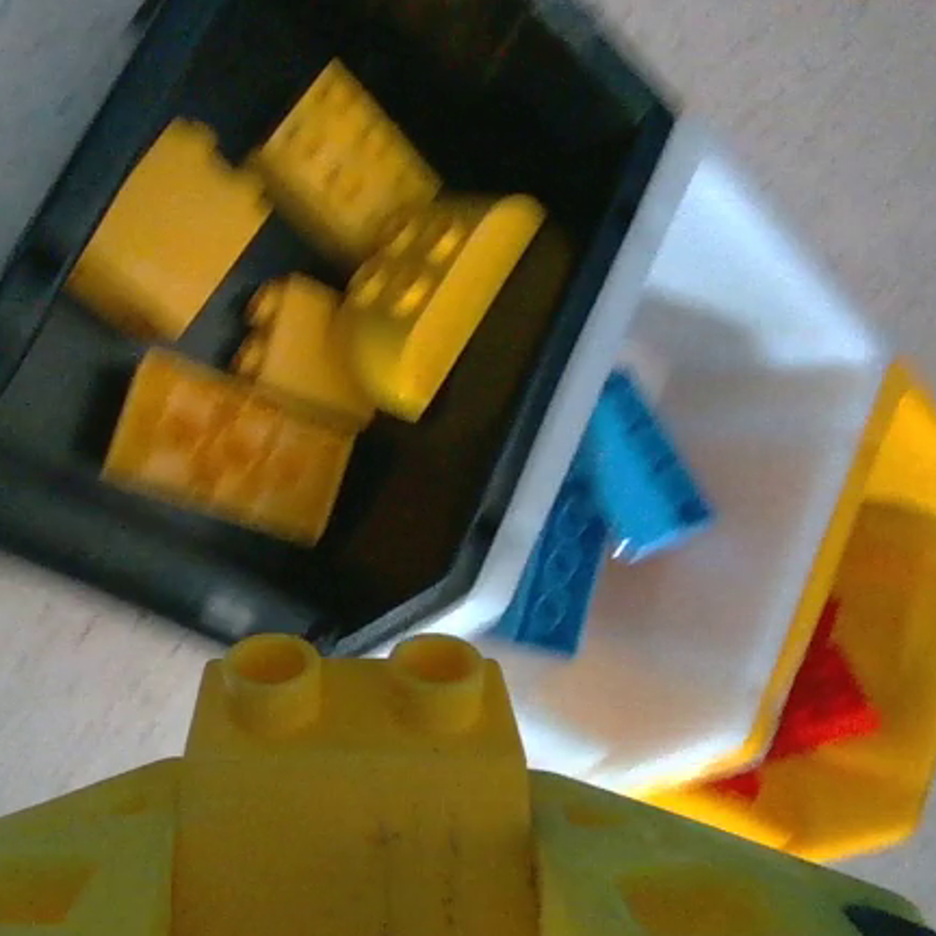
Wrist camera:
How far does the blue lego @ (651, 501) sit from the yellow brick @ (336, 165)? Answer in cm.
About 14.1 cm
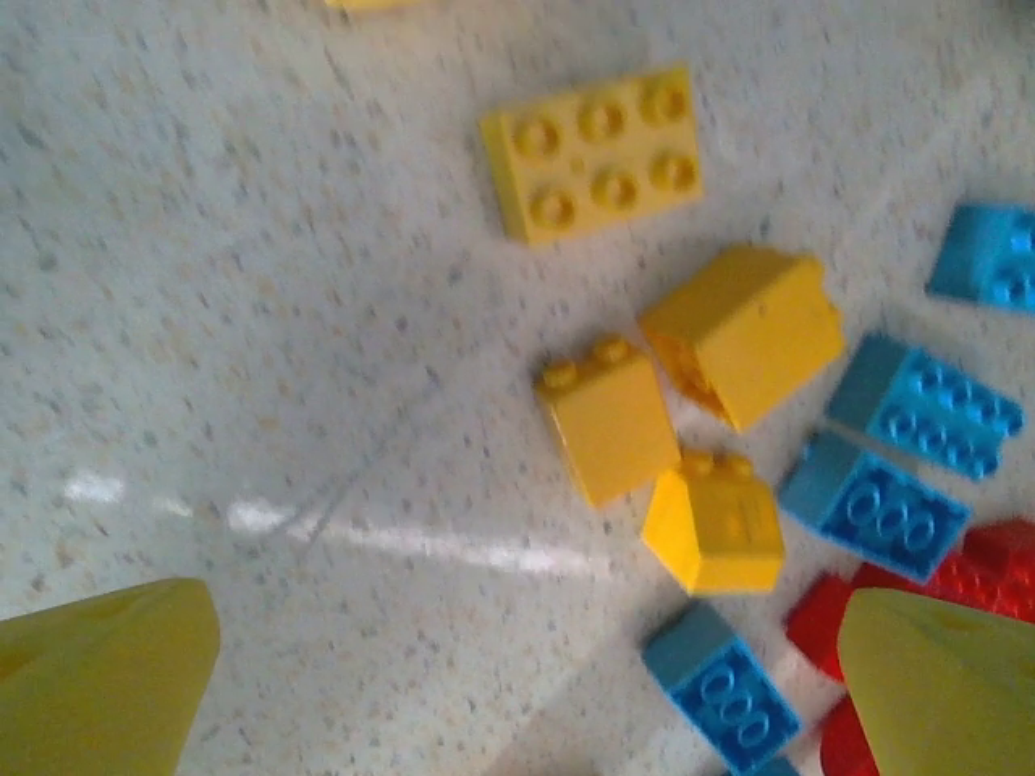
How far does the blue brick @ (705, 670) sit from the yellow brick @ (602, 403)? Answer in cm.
About 10.8 cm
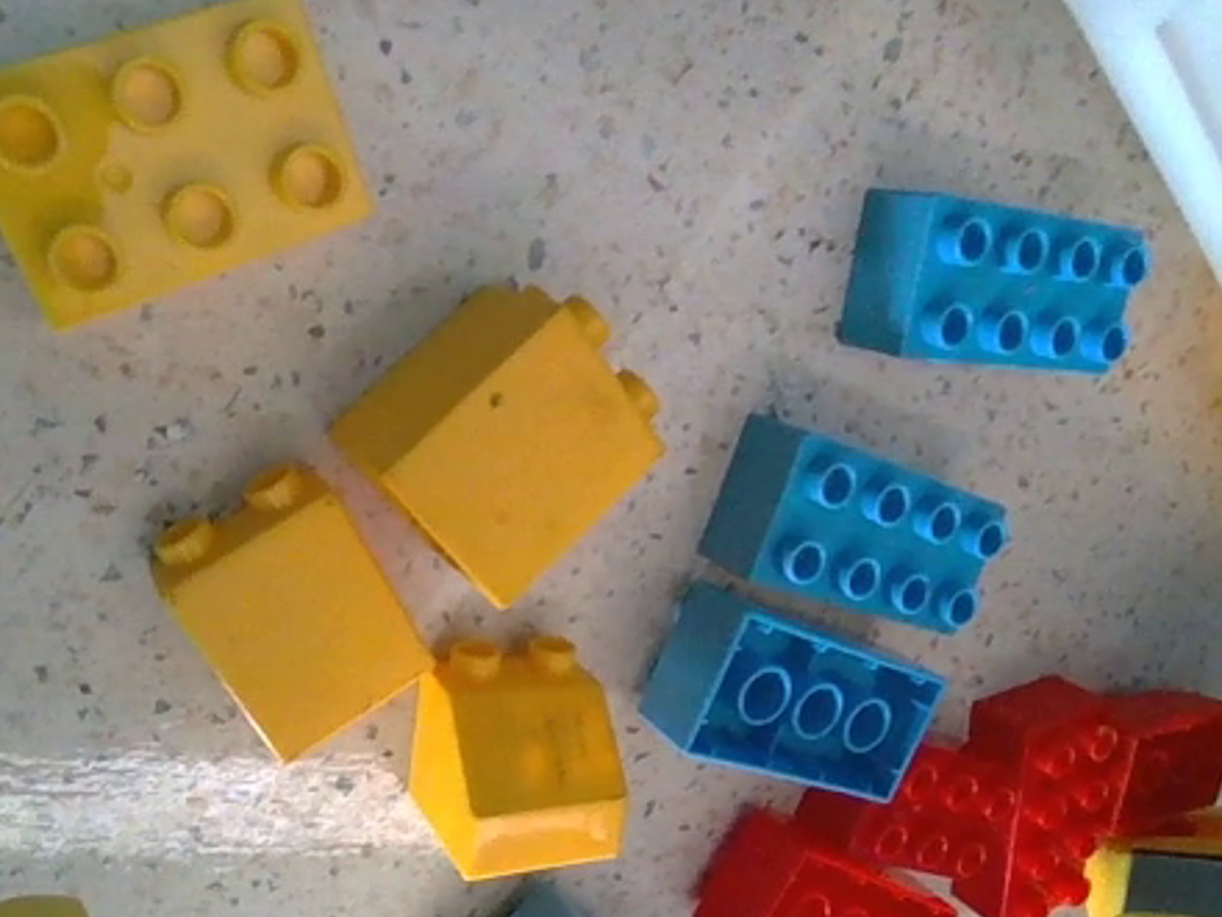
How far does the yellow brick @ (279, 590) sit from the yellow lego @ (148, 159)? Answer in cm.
About 6.6 cm
